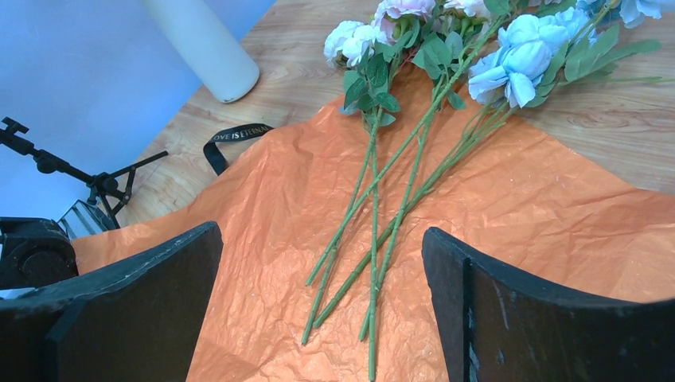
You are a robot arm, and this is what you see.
Along the gripper's pointing direction, the black strap lies ahead of the fingertips by 33.5 cm.
Measured left/right from the fingertips, the black strap sits 13.4 cm to the left.
